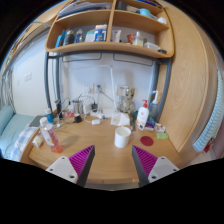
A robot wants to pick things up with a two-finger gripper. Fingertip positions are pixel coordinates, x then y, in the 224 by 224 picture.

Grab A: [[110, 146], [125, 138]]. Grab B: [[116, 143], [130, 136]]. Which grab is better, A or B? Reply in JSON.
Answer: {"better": "B", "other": "slips"}

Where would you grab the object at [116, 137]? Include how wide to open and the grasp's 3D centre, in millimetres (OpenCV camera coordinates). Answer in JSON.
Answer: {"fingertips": [[113, 137], [130, 140]], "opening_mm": 82, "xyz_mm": [46, 133, 409]}

